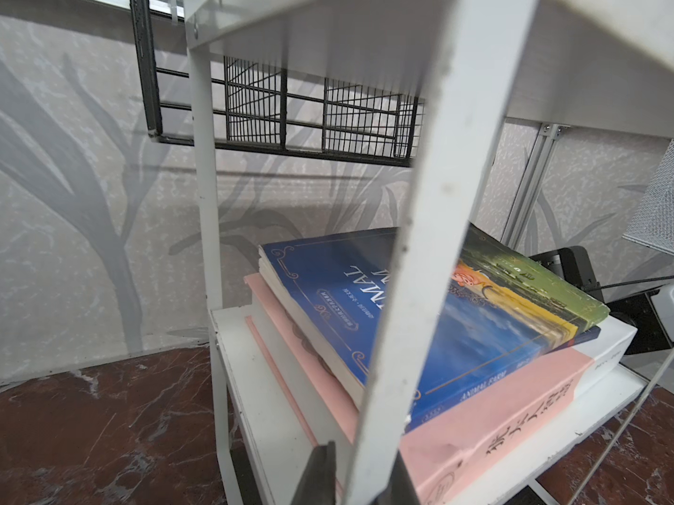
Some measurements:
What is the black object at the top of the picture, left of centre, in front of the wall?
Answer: It is a black wire grid basket or rack.
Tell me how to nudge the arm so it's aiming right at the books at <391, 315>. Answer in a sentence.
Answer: That's 0.6 centimeters right and 6.1 centimeters up.
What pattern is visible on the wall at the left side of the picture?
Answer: The wall bears a grey pattern of trees with bare branches on a paler background.
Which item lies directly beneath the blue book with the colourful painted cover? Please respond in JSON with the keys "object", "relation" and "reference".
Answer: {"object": "thick pink book", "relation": "under", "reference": "blue book"}
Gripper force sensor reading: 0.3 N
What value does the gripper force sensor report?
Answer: The gripper force sensor reports 0.3 N.
